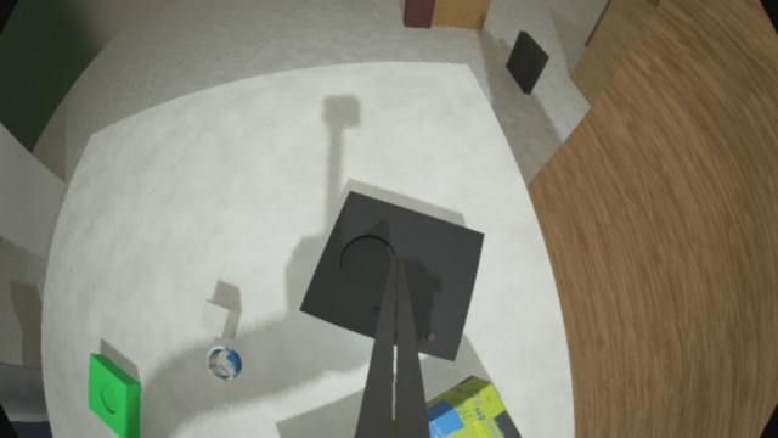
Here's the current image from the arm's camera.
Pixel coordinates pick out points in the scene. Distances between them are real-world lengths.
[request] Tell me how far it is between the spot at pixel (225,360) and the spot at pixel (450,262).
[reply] 8.2 inches
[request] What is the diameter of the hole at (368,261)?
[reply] 1.6 inches
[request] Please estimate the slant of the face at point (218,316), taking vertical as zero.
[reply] 89°
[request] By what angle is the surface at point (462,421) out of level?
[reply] 0°
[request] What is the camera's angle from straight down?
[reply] 25°
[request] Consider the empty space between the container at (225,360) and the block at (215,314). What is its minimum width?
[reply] 0.3 inches
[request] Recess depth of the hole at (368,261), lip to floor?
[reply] 0.3 inches
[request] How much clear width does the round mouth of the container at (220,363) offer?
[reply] 1.0 inches
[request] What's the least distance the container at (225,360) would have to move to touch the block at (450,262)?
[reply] 3.0 inches
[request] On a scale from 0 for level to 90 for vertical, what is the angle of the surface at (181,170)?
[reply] 0°
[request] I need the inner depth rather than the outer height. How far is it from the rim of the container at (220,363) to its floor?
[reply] 0.5 inches
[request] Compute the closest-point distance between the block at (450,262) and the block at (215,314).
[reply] 2.5 inches
